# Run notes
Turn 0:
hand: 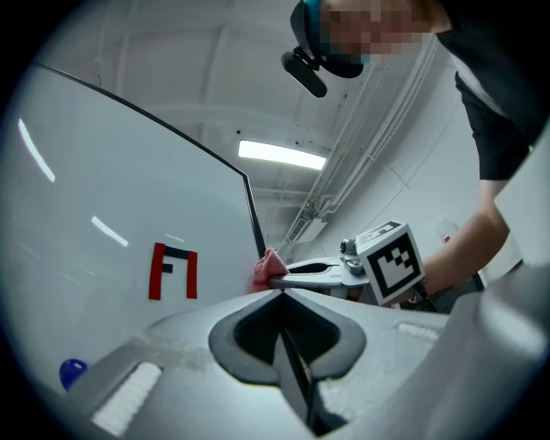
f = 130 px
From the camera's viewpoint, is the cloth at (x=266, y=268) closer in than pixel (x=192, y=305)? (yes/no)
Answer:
no
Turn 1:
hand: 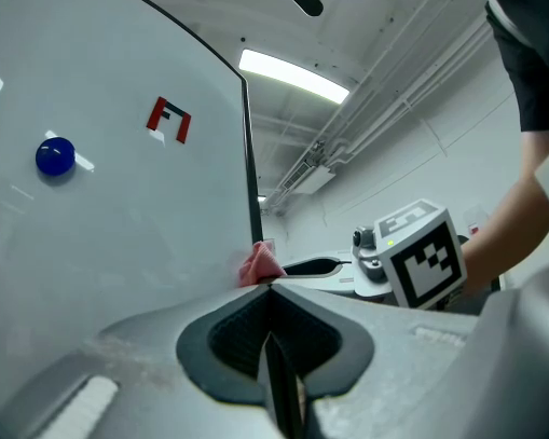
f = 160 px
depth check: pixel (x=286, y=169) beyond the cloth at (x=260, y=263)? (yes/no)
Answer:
yes
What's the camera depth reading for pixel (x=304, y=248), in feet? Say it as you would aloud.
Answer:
fourteen feet
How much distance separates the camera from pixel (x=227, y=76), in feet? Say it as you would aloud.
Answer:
one foot
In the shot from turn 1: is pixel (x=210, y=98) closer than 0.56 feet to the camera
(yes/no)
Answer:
no
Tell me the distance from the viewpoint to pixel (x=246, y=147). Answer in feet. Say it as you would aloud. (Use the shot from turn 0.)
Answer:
four feet
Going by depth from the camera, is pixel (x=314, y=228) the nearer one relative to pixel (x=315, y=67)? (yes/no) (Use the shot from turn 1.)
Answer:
no
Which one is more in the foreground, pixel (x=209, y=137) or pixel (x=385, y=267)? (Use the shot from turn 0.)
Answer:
pixel (x=385, y=267)
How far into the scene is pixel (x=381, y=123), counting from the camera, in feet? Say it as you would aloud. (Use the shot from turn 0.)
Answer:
five feet
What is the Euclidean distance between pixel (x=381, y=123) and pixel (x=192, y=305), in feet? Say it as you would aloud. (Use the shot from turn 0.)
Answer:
ten feet
